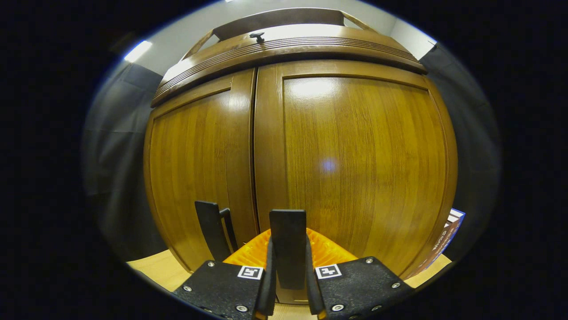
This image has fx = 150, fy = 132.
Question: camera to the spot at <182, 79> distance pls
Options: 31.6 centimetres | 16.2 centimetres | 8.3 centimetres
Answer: 16.2 centimetres

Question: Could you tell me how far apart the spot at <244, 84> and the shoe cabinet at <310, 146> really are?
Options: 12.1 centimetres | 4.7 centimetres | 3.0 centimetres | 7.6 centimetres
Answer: 12.1 centimetres

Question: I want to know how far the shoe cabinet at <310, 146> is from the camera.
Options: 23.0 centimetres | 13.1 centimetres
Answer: 13.1 centimetres

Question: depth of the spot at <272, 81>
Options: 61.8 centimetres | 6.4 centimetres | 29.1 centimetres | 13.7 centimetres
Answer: 13.7 centimetres

